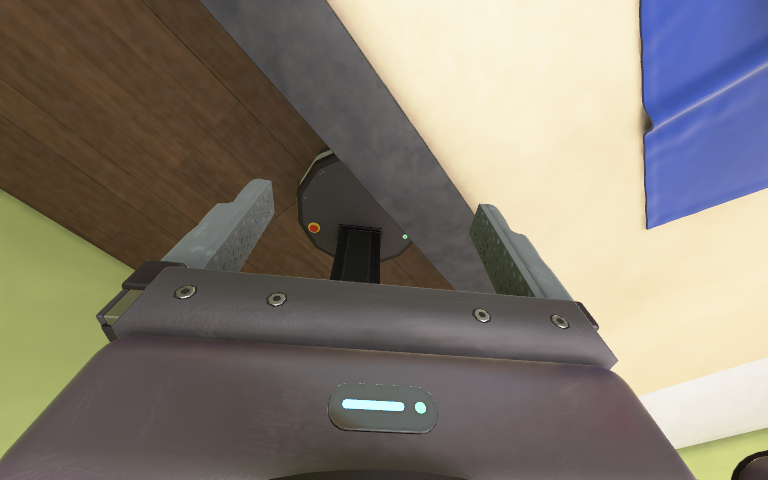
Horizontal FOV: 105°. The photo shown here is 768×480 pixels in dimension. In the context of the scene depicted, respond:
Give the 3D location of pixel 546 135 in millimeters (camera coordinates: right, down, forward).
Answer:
(257, -165, 465)

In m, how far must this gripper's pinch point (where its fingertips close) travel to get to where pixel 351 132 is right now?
0.310

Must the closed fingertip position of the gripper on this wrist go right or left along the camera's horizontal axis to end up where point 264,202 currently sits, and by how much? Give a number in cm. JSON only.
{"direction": "left", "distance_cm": 5.4}

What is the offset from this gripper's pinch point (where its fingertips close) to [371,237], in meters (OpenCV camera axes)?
(-0.045, 0.008, 0.988)

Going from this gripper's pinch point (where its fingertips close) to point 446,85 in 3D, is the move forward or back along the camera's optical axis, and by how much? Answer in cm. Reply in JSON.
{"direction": "forward", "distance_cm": 26.1}

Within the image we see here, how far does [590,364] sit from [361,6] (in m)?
0.452

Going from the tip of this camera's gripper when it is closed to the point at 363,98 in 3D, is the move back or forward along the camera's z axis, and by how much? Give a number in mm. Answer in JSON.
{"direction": "forward", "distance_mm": 247}

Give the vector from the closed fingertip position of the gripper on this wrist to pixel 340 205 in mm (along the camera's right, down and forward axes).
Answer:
(-164, -116, 973)

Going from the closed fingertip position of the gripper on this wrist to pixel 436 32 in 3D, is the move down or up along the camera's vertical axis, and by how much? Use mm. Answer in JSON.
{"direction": "up", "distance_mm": 257}

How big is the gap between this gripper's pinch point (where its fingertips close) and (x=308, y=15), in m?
0.333

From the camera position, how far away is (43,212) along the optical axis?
1436mm

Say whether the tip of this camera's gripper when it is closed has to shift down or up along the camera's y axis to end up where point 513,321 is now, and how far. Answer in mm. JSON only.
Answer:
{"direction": "down", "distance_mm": 38}

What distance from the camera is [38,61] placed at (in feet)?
3.552

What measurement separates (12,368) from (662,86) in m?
2.070

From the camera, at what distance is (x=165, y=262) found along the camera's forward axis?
8.8 cm

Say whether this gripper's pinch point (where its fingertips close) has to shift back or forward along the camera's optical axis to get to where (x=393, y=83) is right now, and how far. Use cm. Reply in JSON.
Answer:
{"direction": "forward", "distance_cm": 25.9}

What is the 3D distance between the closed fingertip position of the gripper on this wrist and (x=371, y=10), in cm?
34.8

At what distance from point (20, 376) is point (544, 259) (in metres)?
1.862

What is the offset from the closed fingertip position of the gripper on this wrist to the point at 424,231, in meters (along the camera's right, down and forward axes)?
(0.078, 0.002, 0.372)

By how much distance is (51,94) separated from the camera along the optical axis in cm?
114.5
